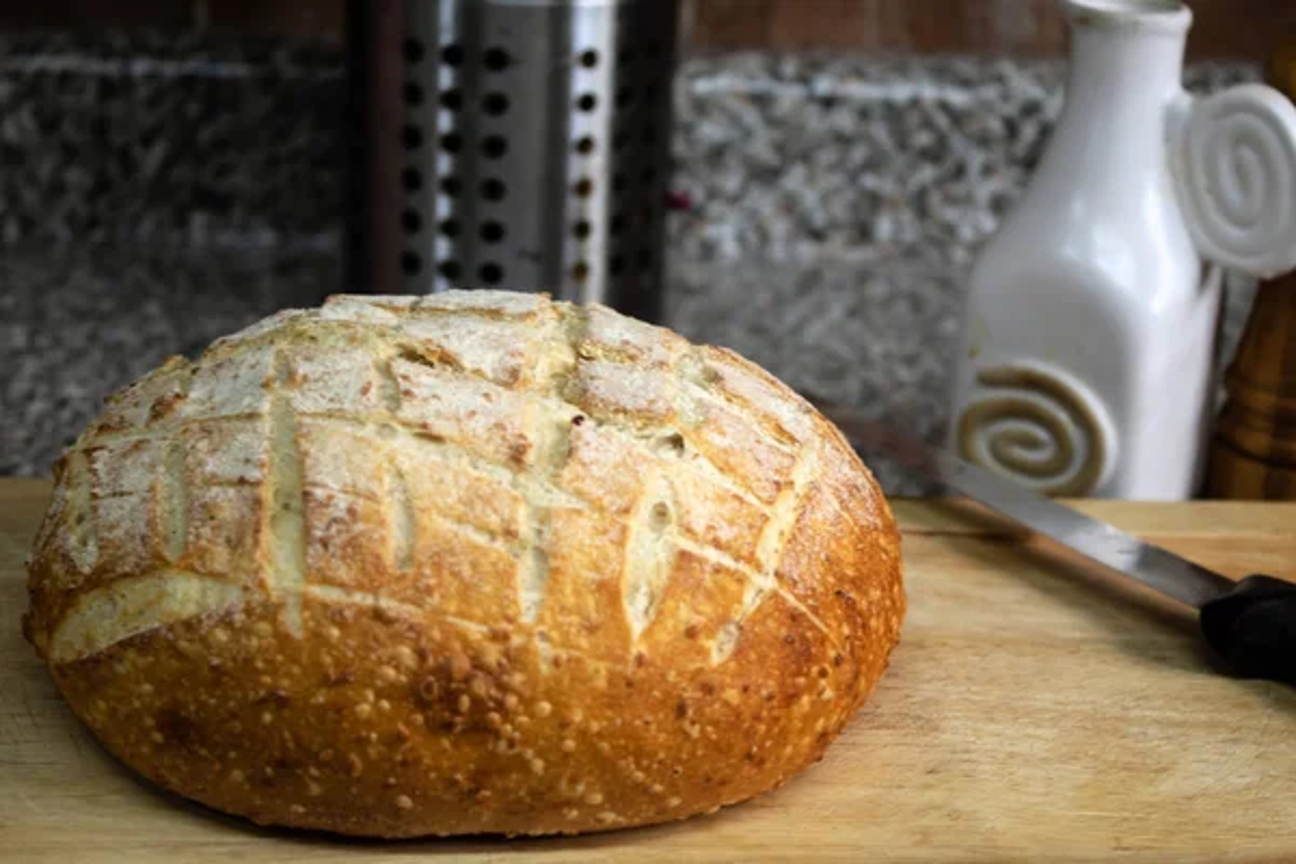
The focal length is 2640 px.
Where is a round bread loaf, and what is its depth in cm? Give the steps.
Location: (465, 571)
Edge pixels: (31, 564), (899, 577)
Size in pixels = √((899 − 31)² + (577 − 564)²) = 868 px
Physical size ≈ 22.5 cm
Depth = focal length × physical size ÷ size in pixels = 2640 × 22.5 ÷ 868 = 68.4 cm
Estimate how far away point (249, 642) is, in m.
0.668
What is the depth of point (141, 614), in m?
0.681
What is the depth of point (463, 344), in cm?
72.3
